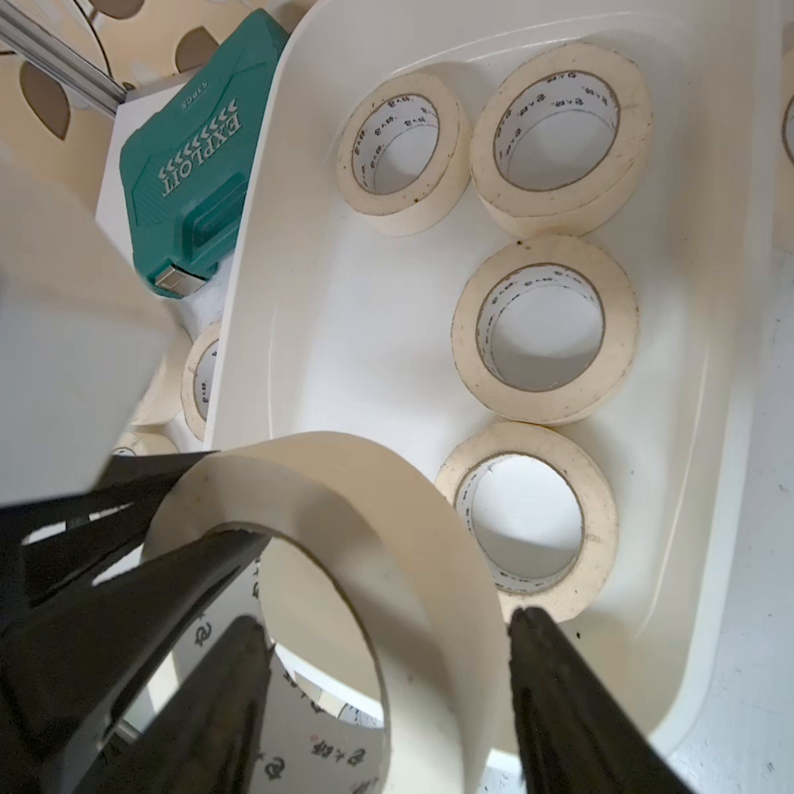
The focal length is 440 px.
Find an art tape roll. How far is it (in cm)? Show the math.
Position in the image: (579, 78)
Edges: (472, 144), (652, 133)
Size in the image = sqrt((652 - 472)**2 + (144 - 133)**2) = 180 px
Real size ~ 11.3 cm
Depth = focal length * real size / size in the image = 440 * 11.3 / 180 = 27.6 cm
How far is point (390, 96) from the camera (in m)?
0.367
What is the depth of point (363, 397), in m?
0.381
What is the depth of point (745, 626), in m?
0.249
